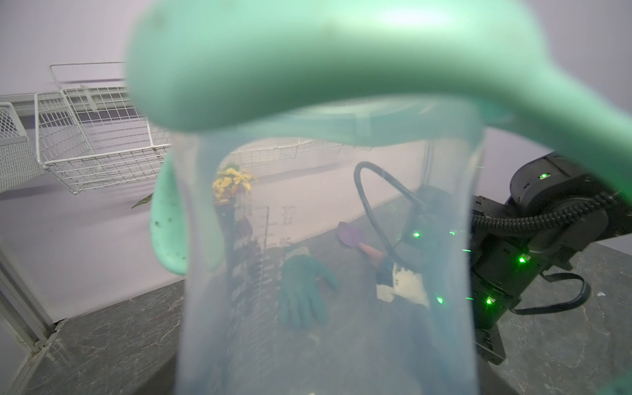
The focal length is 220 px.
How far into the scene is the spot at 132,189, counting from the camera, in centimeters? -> Approximately 46.4 cm
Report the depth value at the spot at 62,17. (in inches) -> Approximately 14.1 in
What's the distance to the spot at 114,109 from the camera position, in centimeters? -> Approximately 41.6 cm
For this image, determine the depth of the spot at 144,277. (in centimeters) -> Approximately 51.8 cm
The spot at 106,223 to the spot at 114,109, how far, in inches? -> Approximately 8.7 in
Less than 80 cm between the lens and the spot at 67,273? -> Yep
